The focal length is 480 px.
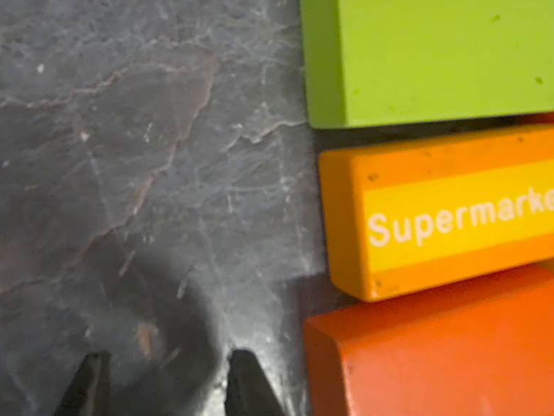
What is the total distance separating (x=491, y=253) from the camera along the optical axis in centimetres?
12.4

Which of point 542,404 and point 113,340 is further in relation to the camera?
point 542,404

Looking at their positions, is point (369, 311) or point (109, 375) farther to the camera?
point (369, 311)

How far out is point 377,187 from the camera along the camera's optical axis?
0.354ft

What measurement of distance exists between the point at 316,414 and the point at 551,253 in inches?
2.55

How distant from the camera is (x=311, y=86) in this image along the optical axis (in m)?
0.111

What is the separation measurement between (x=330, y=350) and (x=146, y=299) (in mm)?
39

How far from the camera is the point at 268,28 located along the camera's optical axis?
0.352ft

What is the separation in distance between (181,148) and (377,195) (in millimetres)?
41

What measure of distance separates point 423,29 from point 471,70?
0.015 m

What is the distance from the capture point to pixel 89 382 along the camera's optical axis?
0.085 metres

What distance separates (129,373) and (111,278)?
1.9cm

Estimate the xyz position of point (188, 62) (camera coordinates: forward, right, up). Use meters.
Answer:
(0.099, -0.019, 0.029)

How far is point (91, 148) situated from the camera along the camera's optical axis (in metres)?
0.092

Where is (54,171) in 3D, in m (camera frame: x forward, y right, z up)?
(0.089, -0.044, 0.006)

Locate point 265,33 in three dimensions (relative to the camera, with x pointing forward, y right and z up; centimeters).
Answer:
(10.7, -0.3, 3.7)

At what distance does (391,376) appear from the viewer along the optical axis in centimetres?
11.3

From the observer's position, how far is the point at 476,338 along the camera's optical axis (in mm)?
123

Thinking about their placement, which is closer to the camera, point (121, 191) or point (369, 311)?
point (121, 191)

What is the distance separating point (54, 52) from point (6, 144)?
0.77 inches

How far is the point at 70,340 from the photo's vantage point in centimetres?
9.5
